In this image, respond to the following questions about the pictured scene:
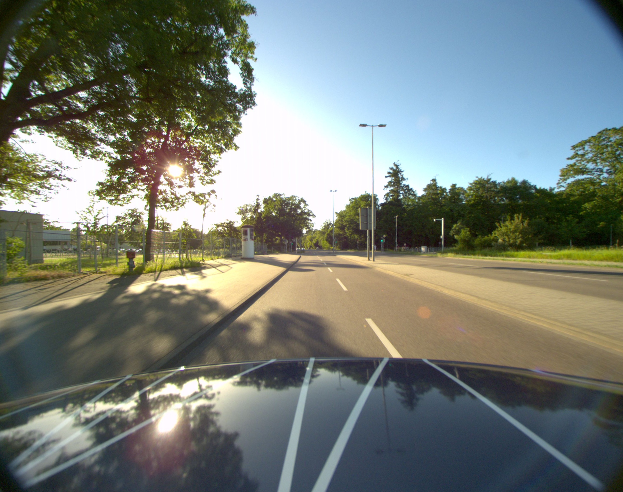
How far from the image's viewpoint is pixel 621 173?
38.1m

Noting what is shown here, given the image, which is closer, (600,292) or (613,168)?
(600,292)

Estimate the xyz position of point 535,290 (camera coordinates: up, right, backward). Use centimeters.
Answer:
(-145, 780, -765)

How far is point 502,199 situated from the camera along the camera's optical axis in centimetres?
6486

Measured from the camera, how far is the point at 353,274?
13462mm

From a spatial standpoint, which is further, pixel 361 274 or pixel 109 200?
pixel 109 200

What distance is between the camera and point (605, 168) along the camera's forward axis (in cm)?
4331

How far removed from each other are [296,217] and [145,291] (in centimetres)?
7178

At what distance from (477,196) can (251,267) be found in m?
82.5

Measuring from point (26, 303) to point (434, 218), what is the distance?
74079 mm

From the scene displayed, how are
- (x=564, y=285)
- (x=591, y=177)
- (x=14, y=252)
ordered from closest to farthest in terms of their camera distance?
(x=564, y=285) → (x=14, y=252) → (x=591, y=177)

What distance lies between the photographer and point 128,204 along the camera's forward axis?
739 inches

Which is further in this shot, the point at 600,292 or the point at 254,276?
the point at 254,276

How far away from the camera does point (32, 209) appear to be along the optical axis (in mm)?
9540

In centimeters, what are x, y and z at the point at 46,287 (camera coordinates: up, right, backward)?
(-142, -967, -794)

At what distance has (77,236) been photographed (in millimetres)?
10409

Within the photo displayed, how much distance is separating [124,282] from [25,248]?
17.5 ft

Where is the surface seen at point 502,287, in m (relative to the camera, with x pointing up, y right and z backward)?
(-1.48, 7.17, -8.28)

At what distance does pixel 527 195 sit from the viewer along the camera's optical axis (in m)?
64.6

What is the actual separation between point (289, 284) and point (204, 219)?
7955cm

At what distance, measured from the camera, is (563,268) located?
12.7 meters

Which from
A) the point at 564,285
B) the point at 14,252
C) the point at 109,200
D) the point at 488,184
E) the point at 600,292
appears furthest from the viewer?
the point at 488,184

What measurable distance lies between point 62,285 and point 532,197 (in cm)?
9561
